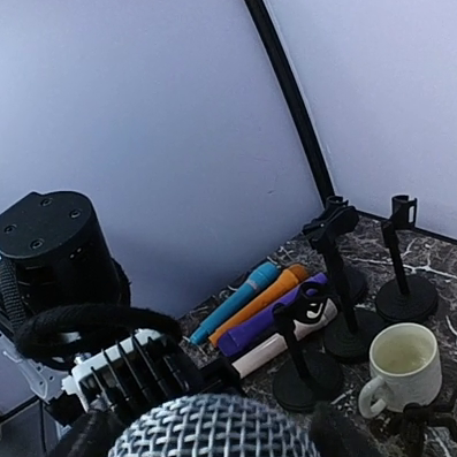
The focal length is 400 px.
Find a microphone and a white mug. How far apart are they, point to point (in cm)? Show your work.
Microphone: at (265, 273), depth ≈ 81.2 cm
White mug: at (403, 353), depth ≈ 47.7 cm
Difference in the image plane ≈ 16.9 cm
Depth difference = 81.2 − 47.7 = 33.5 cm
Distance = √(difference in the image plane² + depth difference²) = √(16.9² + 33.5²) = 37.5 cm
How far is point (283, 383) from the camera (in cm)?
57.5
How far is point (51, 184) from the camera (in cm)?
73.6
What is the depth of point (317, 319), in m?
0.494
